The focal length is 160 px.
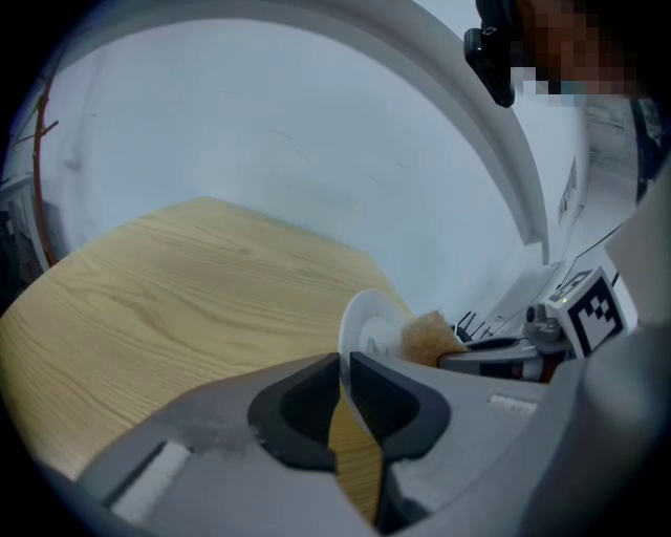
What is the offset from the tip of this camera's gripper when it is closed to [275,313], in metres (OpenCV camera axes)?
(-0.081, -0.005, 0.063)

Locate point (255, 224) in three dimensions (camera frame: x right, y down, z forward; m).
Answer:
(-0.194, -0.108, 0.338)

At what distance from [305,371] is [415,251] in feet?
2.100

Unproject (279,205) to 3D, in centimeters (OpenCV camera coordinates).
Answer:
(-17.1, -19.3, 42.4)

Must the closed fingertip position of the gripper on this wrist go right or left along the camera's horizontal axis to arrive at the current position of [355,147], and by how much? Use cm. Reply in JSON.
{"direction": "right", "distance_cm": 4.1}

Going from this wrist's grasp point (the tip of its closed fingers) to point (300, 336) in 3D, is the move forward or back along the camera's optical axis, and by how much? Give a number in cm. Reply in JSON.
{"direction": "forward", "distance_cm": 5.5}

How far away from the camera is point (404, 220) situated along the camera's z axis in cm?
52.4

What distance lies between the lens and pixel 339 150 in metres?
0.373

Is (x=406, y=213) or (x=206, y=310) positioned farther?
(x=406, y=213)

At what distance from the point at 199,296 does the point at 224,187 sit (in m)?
0.387

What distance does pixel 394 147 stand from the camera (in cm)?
38.6

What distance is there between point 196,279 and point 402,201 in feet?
1.847

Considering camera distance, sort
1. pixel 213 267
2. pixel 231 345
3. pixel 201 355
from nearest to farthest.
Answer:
pixel 201 355
pixel 231 345
pixel 213 267

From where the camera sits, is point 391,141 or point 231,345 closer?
point 231,345

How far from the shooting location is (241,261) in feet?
0.709

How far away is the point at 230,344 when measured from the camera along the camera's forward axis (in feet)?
0.392

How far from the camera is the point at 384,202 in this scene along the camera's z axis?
0.479 metres

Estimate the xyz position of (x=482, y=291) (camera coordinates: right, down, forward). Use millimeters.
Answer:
(1053, 145, 914)

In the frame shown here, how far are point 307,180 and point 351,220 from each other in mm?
181

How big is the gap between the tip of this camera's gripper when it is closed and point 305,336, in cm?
7.6

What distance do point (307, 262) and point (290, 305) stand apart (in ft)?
0.399

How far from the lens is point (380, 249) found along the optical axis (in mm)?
570

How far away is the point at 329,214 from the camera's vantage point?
46.9 cm

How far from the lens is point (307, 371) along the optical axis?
75 millimetres

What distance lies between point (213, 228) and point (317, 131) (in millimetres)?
350

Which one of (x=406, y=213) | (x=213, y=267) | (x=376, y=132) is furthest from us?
(x=406, y=213)

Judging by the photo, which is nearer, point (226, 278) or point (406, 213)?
point (226, 278)
